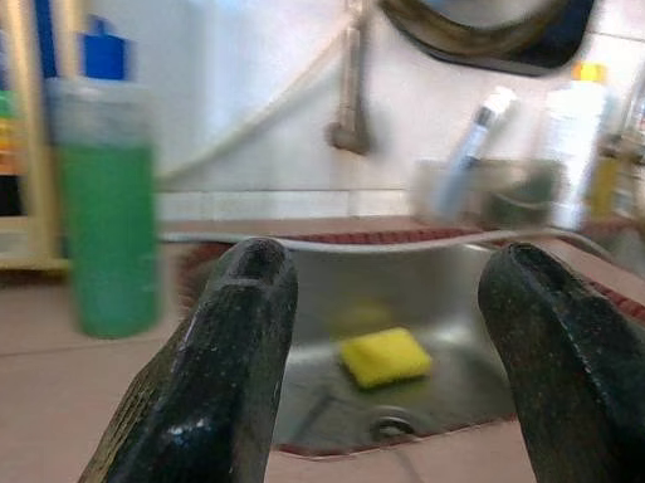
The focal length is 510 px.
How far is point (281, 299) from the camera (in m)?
0.085
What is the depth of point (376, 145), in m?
0.672
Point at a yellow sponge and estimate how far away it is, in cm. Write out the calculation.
Pixel: (387, 356)
Endpoints: (346, 367), (421, 348)
Apparent size = √((421 − 346)² + (367 − 348)²) = 77 px
Real size ≈ 9.8 cm
Distance = focal length × real size ÷ apparent size = 510 × 9.8 ÷ 77 = 64.9 cm
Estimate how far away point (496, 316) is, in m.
0.098
